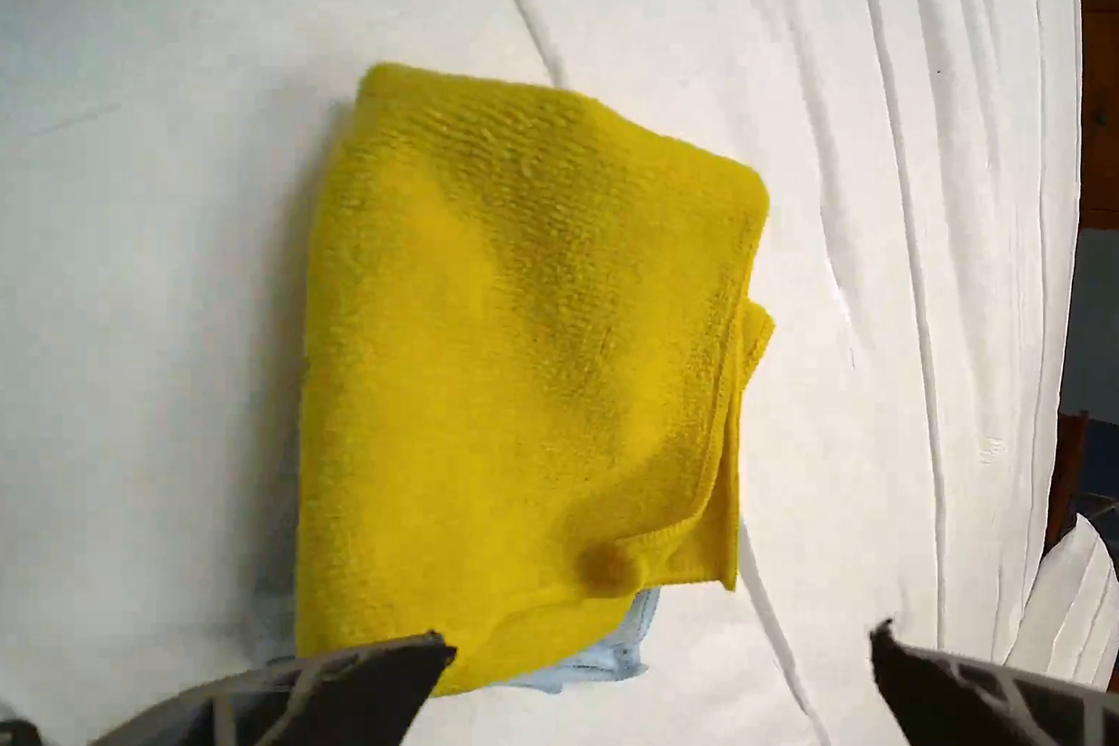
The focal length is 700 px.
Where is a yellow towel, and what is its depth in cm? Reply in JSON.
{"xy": [533, 329], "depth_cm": 17.3}
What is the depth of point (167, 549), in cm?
14.5
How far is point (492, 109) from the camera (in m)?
0.143
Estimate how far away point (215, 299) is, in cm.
14.6
